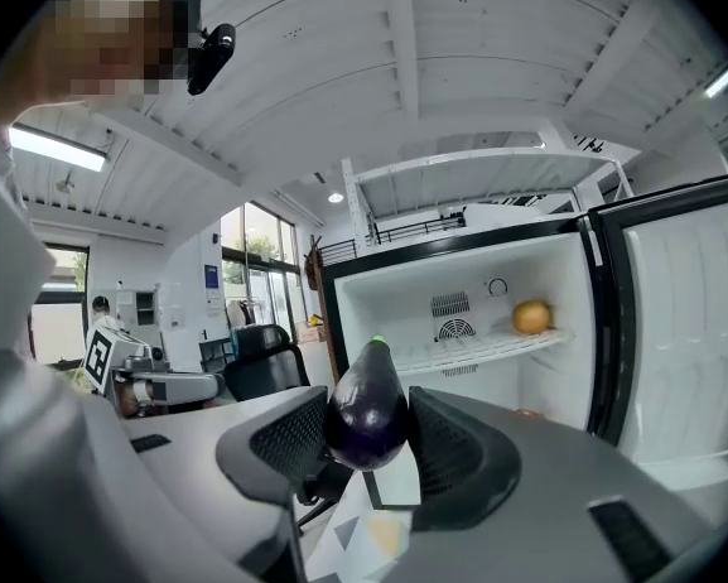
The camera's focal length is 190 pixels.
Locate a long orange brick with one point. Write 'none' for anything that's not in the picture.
none
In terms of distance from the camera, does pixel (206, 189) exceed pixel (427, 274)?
Yes
